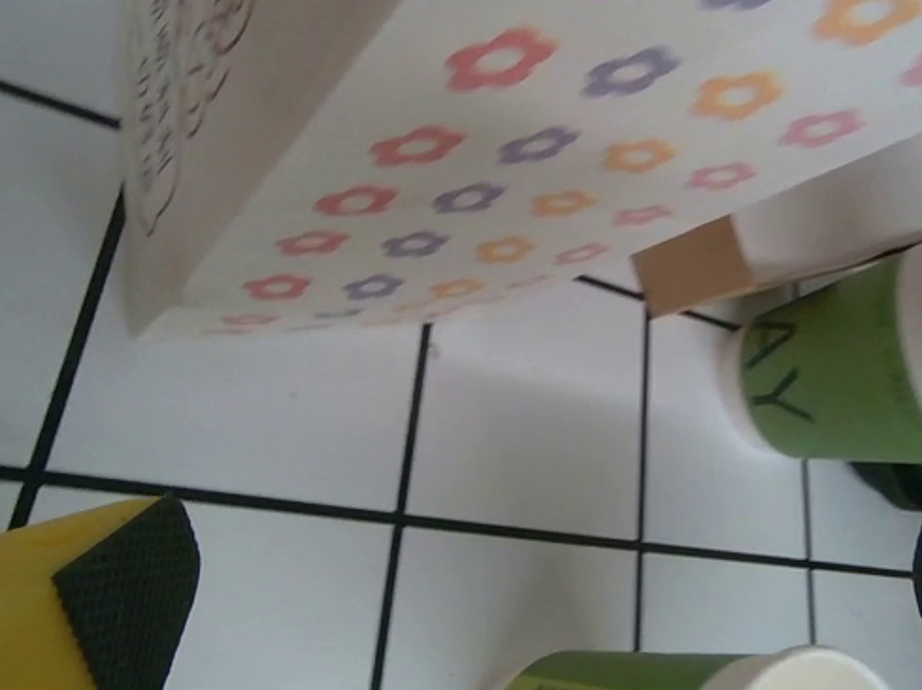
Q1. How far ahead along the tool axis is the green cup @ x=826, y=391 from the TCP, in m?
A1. about 0.162 metres

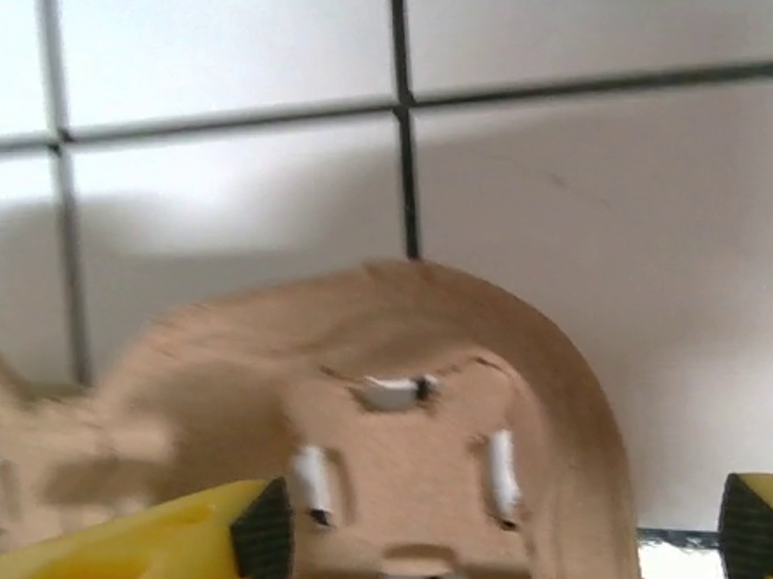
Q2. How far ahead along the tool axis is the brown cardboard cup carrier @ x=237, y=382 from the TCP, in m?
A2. about 0.049 metres

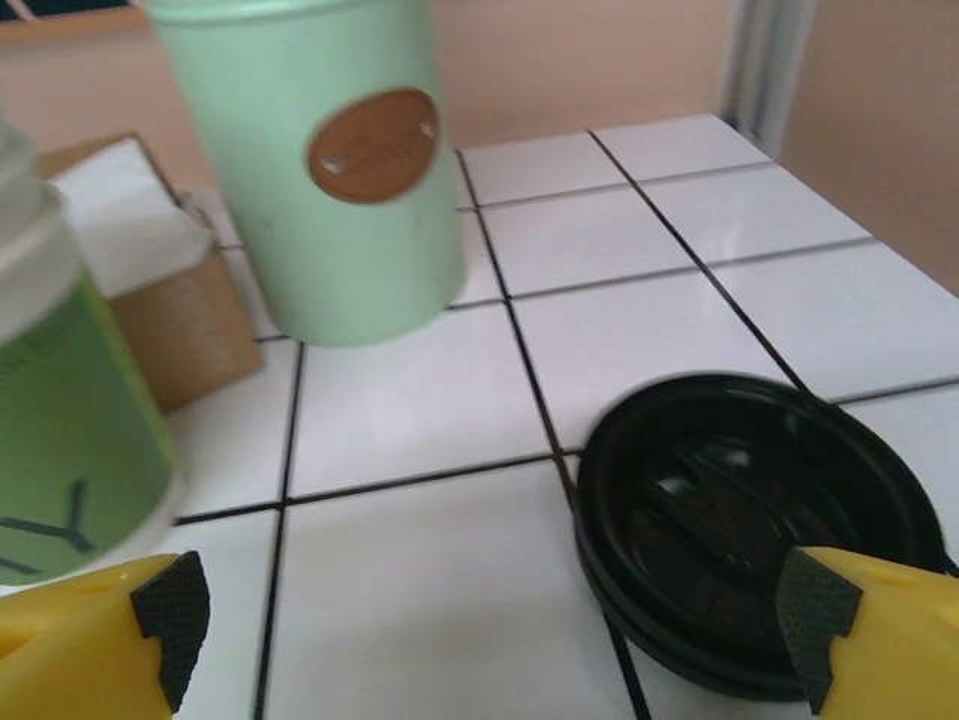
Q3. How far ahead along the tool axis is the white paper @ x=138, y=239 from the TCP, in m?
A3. about 0.195 metres

